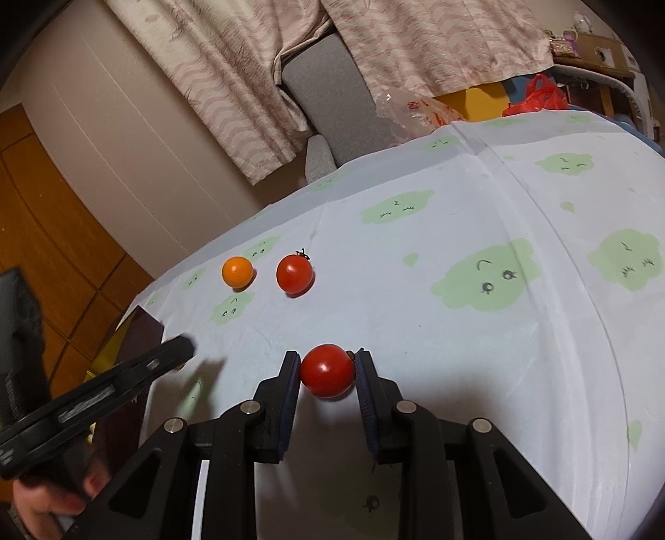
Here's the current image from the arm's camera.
Quick one: depth of the red tomato at (327, 370) in centimetres? No need to be exact. Spell it out.

Eleven centimetres

